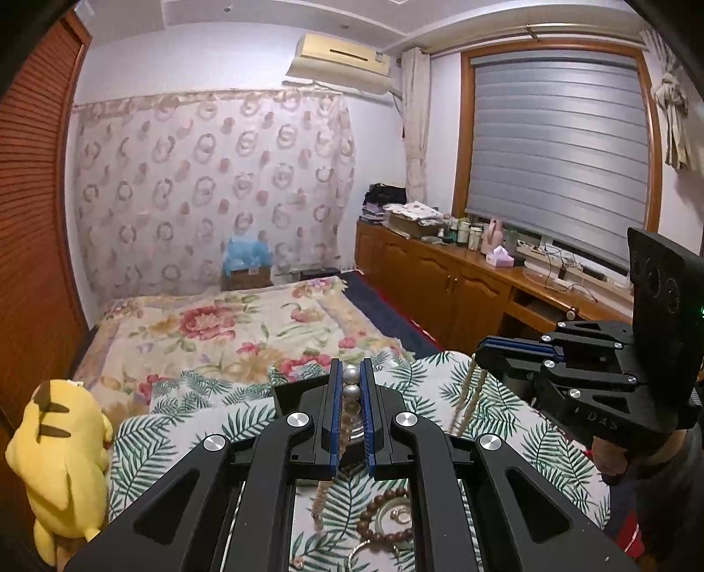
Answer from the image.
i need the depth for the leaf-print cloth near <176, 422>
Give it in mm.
316
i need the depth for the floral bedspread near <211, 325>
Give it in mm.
1065
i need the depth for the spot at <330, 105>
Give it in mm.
1788
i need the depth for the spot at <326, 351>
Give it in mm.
979
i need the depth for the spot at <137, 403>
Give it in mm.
582
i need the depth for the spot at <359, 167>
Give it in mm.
2150
